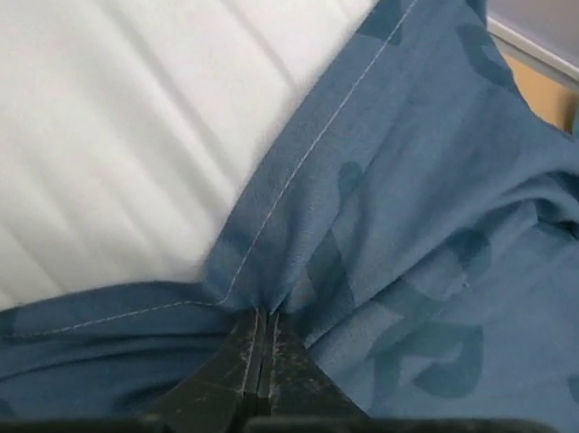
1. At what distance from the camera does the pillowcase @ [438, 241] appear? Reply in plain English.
151 millimetres.
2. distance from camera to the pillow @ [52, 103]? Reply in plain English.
Looks like 130 millimetres.
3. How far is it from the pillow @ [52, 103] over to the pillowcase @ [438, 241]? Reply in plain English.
Best guess: 106 millimetres.
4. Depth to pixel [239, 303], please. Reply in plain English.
Its depth is about 141 millimetres.
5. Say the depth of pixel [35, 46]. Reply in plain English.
Looks like 128 millimetres.
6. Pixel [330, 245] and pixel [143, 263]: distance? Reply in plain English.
They're about 50 millimetres apart.
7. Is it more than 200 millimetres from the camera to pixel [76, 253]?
no
